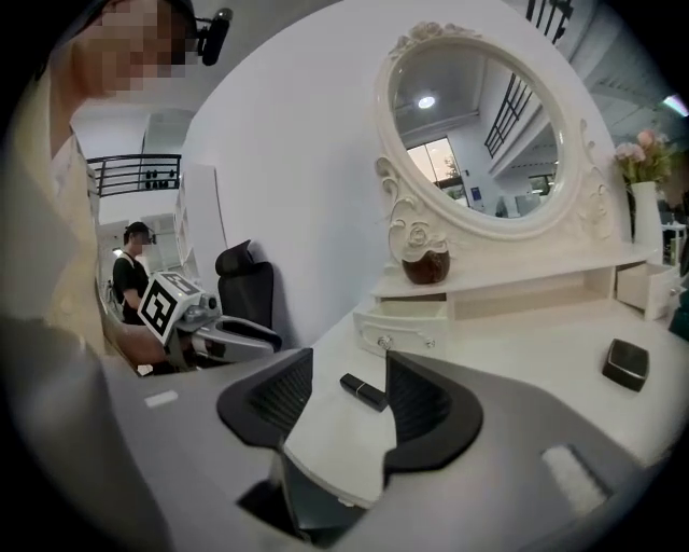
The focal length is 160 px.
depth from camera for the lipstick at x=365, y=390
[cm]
18.2
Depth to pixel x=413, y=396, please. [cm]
6.4
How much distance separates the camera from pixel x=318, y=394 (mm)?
214
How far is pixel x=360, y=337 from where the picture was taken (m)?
0.305
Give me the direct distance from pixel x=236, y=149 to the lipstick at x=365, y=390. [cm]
138.7
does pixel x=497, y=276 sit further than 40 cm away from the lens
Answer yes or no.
no
